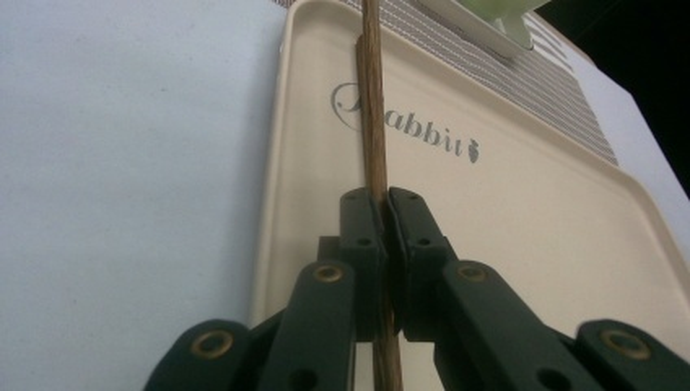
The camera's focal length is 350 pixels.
What's the camera's distance to the spot at (12, 224) (inches)? No need to be exact.
Answer:
Roughly 3 in
What's the range from the camera to the spot at (67, 282) (inches)? No need to be exact.
Answer:
Roughly 3 in
What's the camera's distance to the spot at (41, 188) (inches)? No need to be exact.
Answer:
Roughly 4 in
What is the distance between the spot at (109, 334) and the spot at (433, 194), measured point to point (inches)? No need to be exact.
Answer:
Roughly 5 in
How much is the distance from the spot at (298, 124) to the spot at (41, 188) (inches)? No need to be exact.
Answer:
Roughly 3 in
